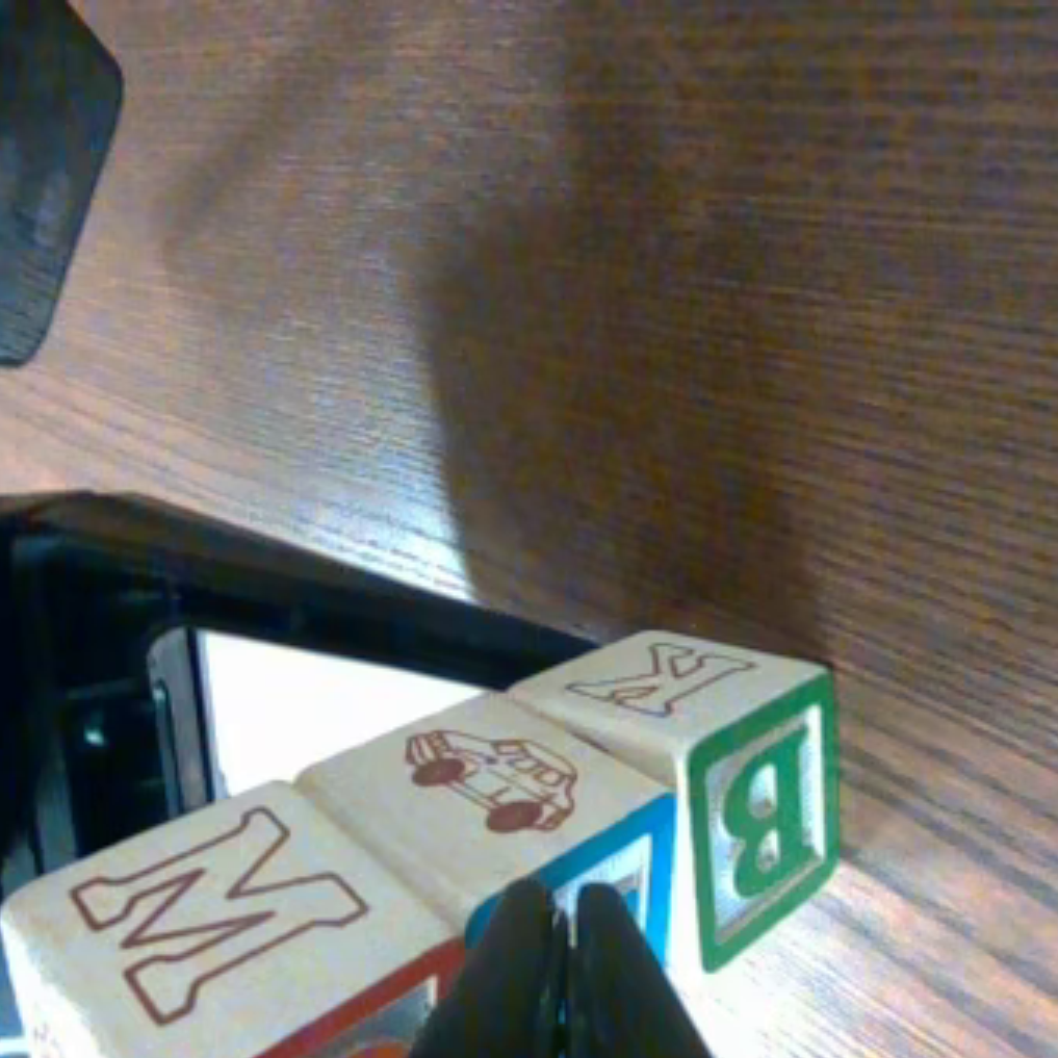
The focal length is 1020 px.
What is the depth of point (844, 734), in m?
0.13
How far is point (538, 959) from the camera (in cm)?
7.6
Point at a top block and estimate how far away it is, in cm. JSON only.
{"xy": [706, 713], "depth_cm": 11.6}
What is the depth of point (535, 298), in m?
0.15
